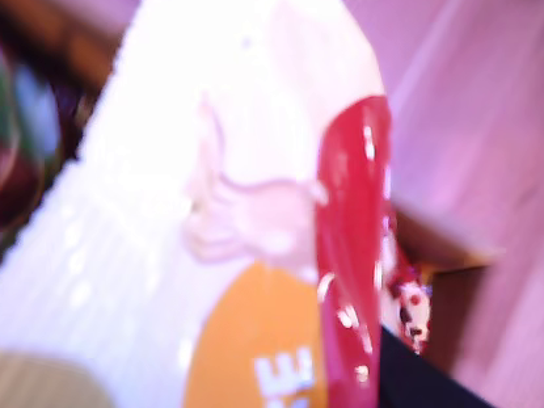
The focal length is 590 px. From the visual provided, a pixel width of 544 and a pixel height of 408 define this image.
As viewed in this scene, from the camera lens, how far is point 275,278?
0.249 feet

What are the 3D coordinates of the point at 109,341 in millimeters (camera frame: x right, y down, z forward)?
(-17, 14, 63)

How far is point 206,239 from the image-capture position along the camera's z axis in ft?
0.239

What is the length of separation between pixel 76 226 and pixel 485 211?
8.44 inches

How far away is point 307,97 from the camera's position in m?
0.087

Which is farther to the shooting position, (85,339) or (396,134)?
(396,134)

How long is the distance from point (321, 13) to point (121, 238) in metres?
0.050

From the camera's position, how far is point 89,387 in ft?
0.200

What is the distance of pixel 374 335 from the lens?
0.081 meters

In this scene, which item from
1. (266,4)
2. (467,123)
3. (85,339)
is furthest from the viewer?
(467,123)

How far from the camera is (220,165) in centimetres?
7.7

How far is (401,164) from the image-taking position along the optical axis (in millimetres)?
240

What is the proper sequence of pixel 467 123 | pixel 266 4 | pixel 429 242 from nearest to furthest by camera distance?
pixel 266 4 → pixel 429 242 → pixel 467 123

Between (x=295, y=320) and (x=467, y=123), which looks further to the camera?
(x=467, y=123)

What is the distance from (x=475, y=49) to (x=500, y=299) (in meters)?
0.107

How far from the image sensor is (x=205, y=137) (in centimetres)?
7.6

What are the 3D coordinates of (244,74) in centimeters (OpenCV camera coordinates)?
(-0.4, -1.8, 8.2)

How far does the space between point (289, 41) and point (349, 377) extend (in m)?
0.048

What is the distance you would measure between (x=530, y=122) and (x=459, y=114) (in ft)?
0.117

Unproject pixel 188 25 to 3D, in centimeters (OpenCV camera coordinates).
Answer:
(-1.1, -2.4, 7.8)

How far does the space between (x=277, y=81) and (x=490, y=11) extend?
0.214 m

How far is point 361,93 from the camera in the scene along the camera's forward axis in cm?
9.3

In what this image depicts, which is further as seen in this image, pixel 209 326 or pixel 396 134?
pixel 396 134
